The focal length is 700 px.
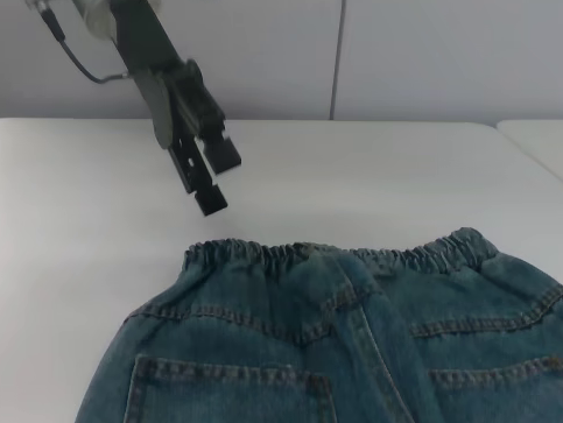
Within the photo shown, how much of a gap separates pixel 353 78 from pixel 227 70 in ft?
0.466

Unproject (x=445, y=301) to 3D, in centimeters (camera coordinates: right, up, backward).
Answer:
(11.3, -6.2, -48.9)

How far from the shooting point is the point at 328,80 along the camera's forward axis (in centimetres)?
78.9

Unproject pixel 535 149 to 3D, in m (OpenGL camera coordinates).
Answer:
(0.273, 0.066, -0.769)

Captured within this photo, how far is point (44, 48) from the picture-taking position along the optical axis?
0.733 m

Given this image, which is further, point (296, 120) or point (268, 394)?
point (296, 120)

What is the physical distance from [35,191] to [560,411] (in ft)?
1.441

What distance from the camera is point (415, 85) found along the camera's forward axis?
0.810m

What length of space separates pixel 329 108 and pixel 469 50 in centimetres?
16.7

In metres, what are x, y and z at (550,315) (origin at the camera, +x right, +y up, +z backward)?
(0.180, -0.069, -0.479)

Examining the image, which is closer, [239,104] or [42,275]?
[42,275]

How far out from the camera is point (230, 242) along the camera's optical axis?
501 mm

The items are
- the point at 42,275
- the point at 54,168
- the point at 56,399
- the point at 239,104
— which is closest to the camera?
the point at 56,399

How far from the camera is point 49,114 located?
771 mm

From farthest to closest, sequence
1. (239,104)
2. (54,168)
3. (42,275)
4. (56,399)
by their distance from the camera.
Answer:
(239,104)
(54,168)
(42,275)
(56,399)

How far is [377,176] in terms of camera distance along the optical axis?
0.679 metres

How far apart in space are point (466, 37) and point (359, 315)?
0.469 metres

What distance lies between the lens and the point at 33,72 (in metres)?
0.745

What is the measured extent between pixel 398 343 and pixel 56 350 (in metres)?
0.204

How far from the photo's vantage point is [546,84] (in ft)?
2.740

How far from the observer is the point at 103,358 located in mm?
406

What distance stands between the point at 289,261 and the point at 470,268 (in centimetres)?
13.9

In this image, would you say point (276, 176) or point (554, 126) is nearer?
point (276, 176)
